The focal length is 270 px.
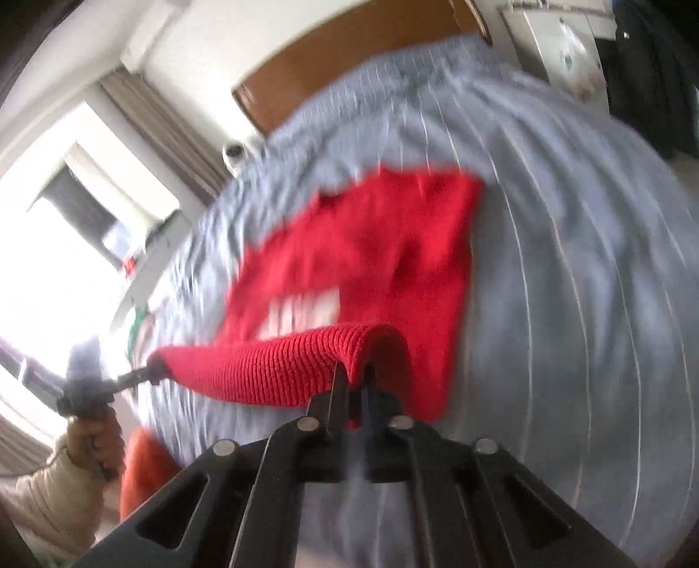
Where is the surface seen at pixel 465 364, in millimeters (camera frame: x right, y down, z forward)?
(83, 57, 174)

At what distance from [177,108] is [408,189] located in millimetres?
2634

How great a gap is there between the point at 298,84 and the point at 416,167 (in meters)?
1.583

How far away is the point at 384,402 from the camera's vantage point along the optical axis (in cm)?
9.0

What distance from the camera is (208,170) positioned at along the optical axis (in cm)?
207.9

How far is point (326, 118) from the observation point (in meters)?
1.103

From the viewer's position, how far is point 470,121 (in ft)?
1.286

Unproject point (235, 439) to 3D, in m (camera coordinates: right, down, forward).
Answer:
(-0.131, 0.174, 0.251)

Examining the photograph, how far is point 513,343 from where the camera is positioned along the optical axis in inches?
6.50

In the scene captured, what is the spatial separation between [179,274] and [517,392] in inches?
36.51

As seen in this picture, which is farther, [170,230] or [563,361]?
[170,230]

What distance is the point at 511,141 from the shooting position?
0.295m

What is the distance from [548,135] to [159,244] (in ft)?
7.990

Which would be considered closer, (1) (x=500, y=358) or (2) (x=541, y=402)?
(2) (x=541, y=402)

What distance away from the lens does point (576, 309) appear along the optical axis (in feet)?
0.493

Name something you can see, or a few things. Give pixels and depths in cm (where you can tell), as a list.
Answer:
- sweater (372, 253): 29.7 cm
- bright window (50, 243)

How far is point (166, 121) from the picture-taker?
5.567 feet

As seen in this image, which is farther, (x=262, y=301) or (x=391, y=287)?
(x=262, y=301)
